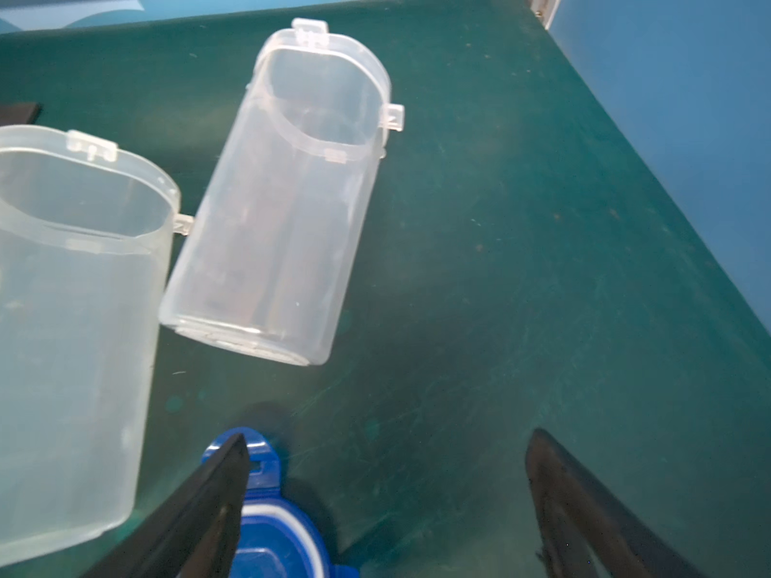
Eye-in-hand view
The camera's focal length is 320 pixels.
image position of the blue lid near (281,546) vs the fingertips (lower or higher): Lower.
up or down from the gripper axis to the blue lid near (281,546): Down.
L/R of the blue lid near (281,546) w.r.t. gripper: Left.
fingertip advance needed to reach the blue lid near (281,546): 0.01 metres.
